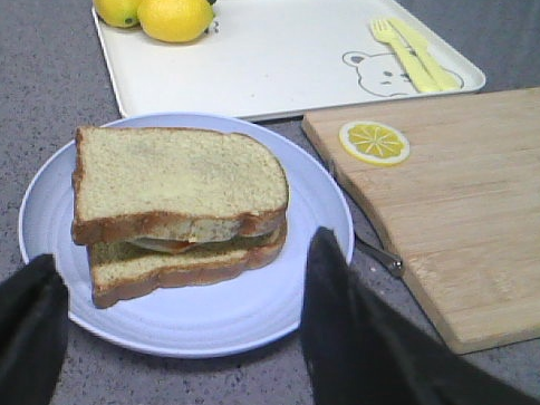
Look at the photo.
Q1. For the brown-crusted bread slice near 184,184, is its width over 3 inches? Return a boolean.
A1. true

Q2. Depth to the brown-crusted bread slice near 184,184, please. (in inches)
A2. 13.8 inches

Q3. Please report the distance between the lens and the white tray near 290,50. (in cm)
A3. 60.8 centimetres

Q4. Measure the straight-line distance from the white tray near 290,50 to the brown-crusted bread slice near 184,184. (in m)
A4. 0.316 metres

